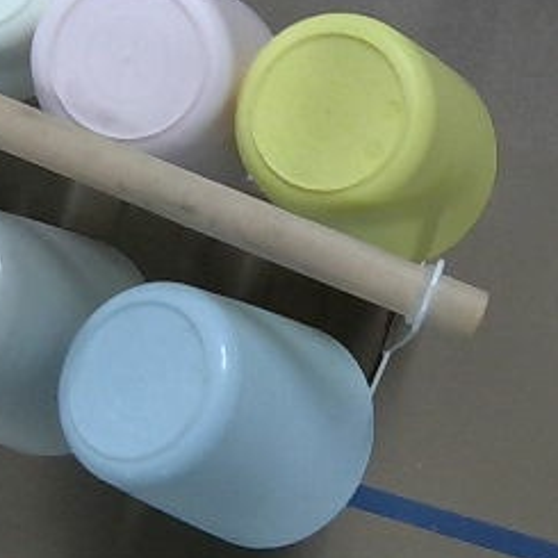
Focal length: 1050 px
The true width of the light blue cup at (226, 413) is 0.063 m.
From where the picture was taken, the light blue cup at (226, 413) is about 0.274 m away.
